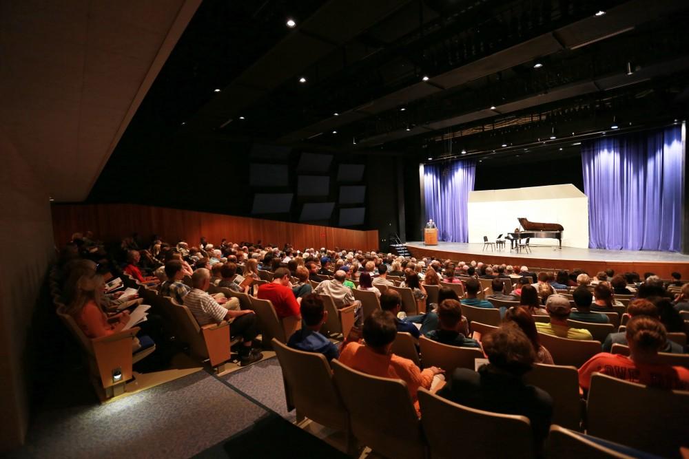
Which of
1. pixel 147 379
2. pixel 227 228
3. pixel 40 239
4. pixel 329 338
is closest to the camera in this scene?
pixel 147 379

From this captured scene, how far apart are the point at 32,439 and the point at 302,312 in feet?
7.40

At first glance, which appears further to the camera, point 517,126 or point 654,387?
point 517,126

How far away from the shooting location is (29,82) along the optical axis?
8.80 ft

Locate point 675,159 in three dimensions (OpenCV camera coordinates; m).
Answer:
(10.91, -2.32, 11.31)

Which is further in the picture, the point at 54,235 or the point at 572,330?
the point at 54,235

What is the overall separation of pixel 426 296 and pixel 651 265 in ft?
28.6

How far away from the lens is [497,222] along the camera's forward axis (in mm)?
17359

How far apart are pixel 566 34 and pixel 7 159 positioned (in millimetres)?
8355

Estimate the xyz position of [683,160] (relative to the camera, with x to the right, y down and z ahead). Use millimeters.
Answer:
(10434, -2119, 10555)

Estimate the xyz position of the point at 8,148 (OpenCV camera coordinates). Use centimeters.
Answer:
(-376, -91, 384)

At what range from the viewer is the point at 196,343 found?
3.77 m

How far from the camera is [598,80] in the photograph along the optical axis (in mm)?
7871

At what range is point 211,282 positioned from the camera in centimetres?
539

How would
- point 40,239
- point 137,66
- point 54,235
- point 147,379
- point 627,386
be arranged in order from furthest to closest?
point 54,235 → point 40,239 → point 147,379 → point 137,66 → point 627,386

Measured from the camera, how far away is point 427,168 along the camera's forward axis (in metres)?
19.3

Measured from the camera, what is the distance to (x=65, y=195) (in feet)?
34.5

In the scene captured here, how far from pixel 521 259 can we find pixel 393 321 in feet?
38.4

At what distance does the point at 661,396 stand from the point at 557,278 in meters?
5.40

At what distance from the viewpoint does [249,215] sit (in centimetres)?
1393

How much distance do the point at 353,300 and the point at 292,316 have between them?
1.00 meters

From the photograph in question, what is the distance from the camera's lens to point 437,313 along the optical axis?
340 centimetres

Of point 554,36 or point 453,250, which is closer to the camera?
point 554,36
